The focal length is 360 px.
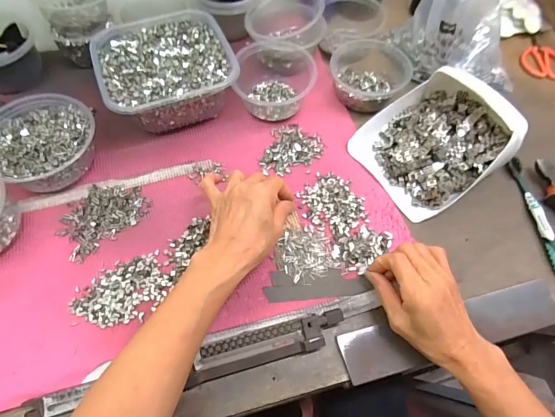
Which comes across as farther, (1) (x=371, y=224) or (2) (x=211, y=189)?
(1) (x=371, y=224)

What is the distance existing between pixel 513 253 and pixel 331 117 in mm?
293

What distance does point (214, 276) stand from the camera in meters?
0.32

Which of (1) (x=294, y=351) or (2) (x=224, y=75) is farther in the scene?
(2) (x=224, y=75)

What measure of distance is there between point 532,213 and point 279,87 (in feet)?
1.24

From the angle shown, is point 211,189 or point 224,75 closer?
point 211,189

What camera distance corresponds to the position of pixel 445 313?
330mm

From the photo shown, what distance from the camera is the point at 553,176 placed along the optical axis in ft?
1.55

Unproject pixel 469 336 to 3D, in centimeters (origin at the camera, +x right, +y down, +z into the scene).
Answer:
(17.9, 11.9, 33.6)

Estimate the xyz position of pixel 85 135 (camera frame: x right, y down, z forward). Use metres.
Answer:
(-0.233, -0.089, 0.438)

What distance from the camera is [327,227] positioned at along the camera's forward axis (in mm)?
436

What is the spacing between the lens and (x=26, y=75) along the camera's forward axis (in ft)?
1.81

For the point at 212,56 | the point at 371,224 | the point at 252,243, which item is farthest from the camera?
the point at 212,56

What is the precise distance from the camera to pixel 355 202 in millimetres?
450

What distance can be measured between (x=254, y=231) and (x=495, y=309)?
27.7 centimetres

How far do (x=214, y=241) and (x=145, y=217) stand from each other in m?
0.14

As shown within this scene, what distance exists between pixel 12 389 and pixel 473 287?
491 mm

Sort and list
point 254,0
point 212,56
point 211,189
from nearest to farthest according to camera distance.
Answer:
point 211,189, point 212,56, point 254,0

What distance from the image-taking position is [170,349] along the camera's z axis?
0.29 meters

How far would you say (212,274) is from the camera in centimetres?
32.1

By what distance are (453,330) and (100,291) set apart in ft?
1.18

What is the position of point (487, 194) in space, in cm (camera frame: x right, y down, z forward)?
(27.7, -1.8, 47.7)

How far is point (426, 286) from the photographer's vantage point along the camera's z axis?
13.17 inches
